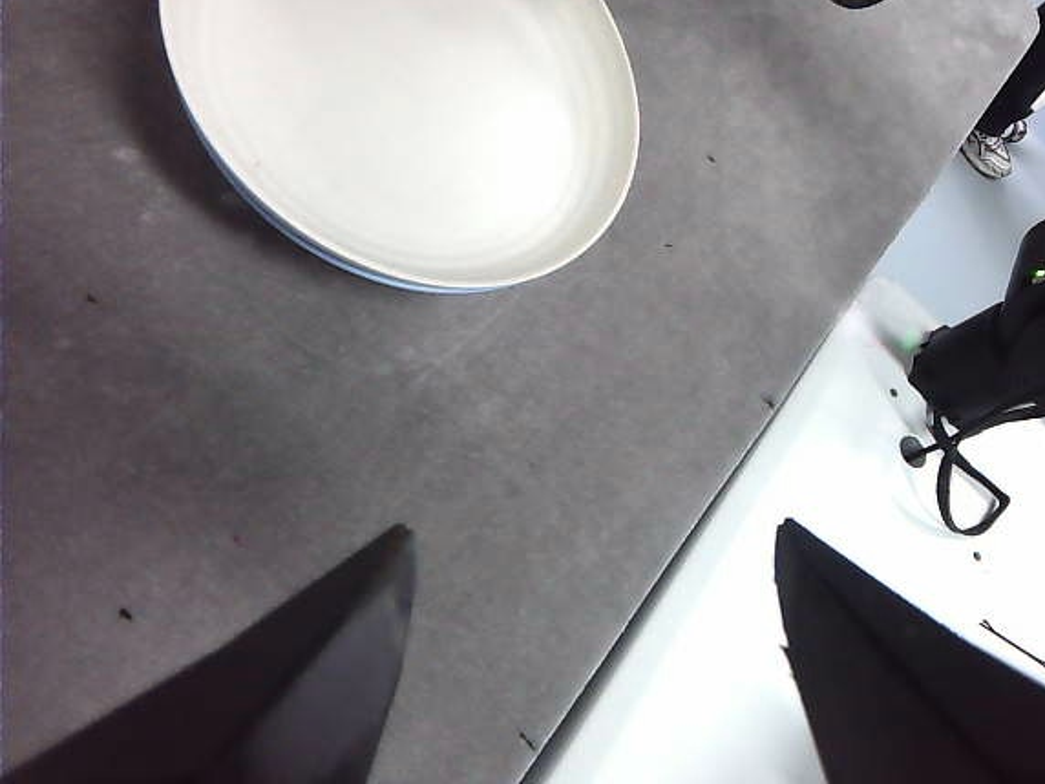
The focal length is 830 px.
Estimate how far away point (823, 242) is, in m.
0.544
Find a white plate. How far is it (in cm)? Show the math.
Position in the image: (415, 97)
Endpoints: (185, 98), (634, 98)
Apparent size = 634 − 185 = 449 px
Physical size ≈ 22.3 cm
Distance from the camera = focal length × physical size ÷ apparent size = 830 × 22.3 ÷ 449 = 41.2 cm
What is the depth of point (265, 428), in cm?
33.8
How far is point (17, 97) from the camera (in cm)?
34.1
